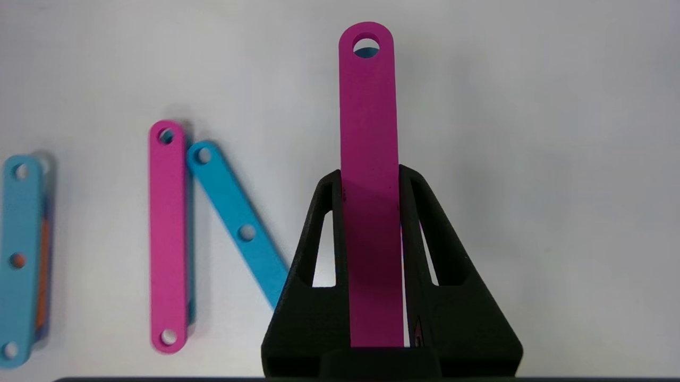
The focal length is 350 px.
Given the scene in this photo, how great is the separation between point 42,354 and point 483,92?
303mm

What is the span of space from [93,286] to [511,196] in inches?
9.94

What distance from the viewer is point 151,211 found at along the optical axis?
7.54 inches

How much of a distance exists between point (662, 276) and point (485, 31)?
17.7 centimetres

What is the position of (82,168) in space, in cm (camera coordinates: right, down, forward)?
(-15.5, -1.6, 20.4)

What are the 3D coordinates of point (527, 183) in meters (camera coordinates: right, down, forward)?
(0.108, -0.007, 0.203)

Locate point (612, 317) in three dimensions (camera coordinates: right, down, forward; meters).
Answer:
(0.158, 0.071, 0.200)

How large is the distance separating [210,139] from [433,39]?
14.5 centimetres

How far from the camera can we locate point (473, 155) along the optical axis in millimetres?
204

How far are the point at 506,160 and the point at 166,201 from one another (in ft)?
0.645

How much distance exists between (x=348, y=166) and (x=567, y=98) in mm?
161

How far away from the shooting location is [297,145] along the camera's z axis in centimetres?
20.4

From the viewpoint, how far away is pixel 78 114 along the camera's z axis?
205 millimetres

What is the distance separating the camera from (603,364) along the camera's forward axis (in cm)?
20.0

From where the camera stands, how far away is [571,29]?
20.4 centimetres

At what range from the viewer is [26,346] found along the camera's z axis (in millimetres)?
189

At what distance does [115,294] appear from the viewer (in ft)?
0.666

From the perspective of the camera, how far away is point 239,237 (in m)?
0.197
